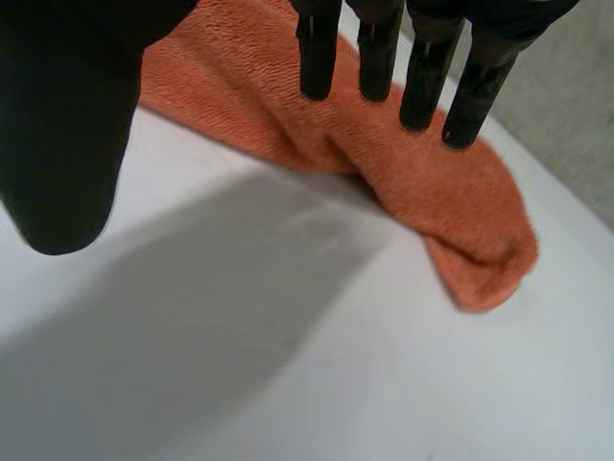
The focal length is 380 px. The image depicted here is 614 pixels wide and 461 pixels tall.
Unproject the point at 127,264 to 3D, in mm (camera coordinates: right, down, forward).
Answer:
(-72, 15, 155)

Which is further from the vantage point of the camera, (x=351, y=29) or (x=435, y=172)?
(x=351, y=29)

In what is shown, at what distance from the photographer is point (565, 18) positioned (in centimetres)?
52.4

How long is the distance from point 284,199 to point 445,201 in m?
0.11

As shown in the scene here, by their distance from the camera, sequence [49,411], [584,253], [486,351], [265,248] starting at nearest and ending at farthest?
[49,411], [265,248], [486,351], [584,253]

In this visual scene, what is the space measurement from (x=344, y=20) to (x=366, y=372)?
473mm

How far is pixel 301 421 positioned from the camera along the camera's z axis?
15.2 cm

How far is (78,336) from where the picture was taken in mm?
130

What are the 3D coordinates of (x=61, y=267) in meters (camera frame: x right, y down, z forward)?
(-0.091, 0.015, 0.141)

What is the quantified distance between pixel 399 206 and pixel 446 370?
106 mm

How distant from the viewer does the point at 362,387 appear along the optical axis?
0.18 m

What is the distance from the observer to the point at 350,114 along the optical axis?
0.22 m

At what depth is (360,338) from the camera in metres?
0.19

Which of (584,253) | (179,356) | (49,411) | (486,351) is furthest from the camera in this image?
(584,253)

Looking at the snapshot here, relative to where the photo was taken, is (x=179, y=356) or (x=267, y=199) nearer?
(x=179, y=356)

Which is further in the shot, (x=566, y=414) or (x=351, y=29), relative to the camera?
(x=351, y=29)

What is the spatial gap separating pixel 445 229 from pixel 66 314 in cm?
22.4

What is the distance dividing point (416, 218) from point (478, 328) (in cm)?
8.3

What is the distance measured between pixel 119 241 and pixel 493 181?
0.23 m

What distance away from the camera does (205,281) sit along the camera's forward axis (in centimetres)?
16.8

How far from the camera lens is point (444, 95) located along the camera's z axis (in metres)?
0.54

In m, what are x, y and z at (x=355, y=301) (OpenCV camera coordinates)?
(0.028, 0.040, 0.208)

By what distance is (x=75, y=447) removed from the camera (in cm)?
11.4
